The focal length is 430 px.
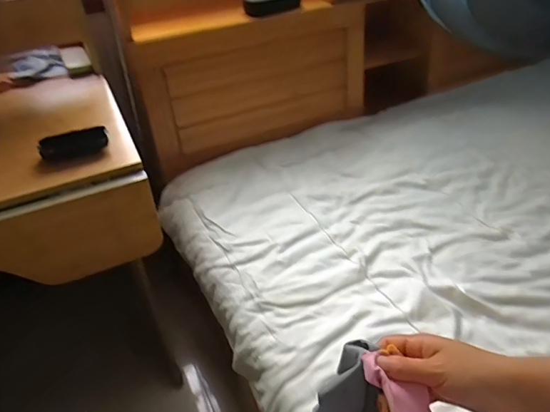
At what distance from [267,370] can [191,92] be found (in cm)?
68.5

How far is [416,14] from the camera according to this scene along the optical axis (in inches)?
51.50

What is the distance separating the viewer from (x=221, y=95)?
1.129 metres

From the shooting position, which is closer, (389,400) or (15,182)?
(389,400)

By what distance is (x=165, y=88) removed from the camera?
1.038 m

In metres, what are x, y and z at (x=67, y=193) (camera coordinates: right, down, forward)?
(-0.337, -0.020, 0.696)

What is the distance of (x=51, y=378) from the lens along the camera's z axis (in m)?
1.213

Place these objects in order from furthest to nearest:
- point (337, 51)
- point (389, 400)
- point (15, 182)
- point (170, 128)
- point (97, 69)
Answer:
point (337, 51), point (170, 128), point (97, 69), point (15, 182), point (389, 400)

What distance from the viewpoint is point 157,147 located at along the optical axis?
109.5 cm

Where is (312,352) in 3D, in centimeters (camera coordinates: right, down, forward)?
(6.3, 25.2, 75.0)

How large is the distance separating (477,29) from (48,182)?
1324mm

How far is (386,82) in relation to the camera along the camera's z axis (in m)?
1.467

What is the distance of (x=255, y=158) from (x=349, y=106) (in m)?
0.369

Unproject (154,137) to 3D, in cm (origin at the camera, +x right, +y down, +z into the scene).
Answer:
(-30.3, -17.1, 108.4)

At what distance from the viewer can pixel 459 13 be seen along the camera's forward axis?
132.2cm

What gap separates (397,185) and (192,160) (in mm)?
529

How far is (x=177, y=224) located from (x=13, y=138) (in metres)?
0.398

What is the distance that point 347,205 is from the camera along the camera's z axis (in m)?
1.041

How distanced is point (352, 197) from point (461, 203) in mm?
254

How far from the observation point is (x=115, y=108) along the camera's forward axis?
84.3 centimetres

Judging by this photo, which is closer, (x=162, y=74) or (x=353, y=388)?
(x=353, y=388)

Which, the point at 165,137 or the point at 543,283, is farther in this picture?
the point at 165,137

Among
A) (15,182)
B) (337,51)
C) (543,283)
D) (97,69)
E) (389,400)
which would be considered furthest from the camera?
(337,51)
